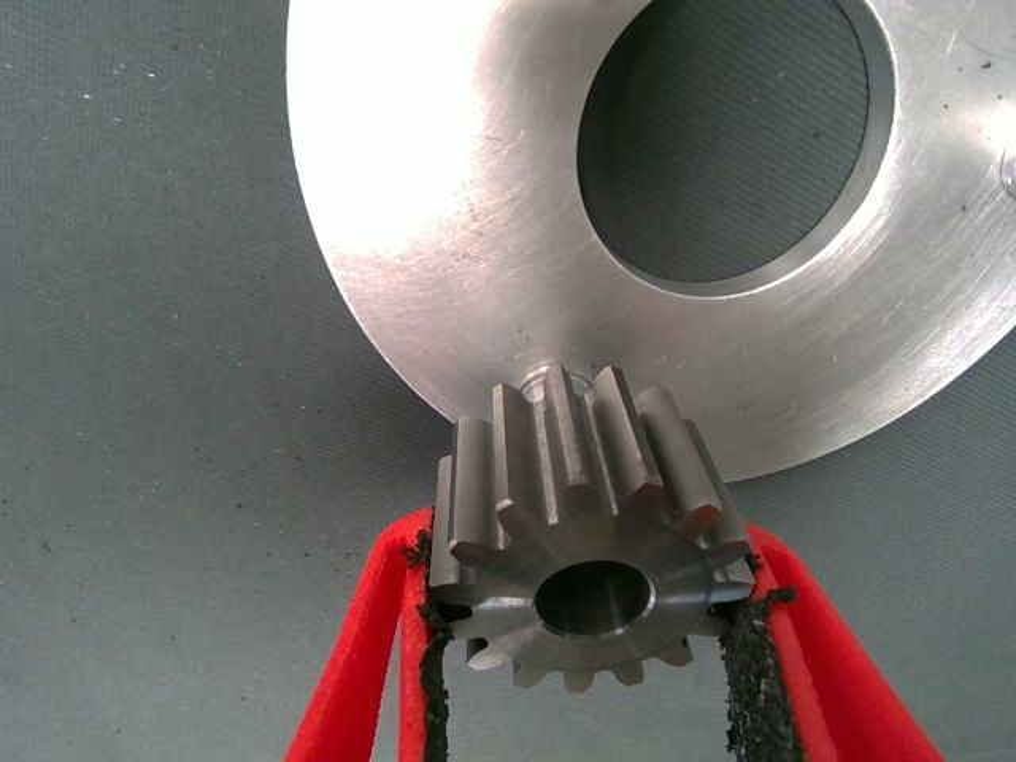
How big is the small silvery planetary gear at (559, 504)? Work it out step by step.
Physical size ≈ 4.5 cm
Endpoints: (500, 386), (642, 670)
Size in pixels = √((642 - 500)² + (670 - 386)²) = 318 px
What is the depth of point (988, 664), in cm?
18.7
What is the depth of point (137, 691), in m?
0.165
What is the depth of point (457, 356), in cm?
11.4
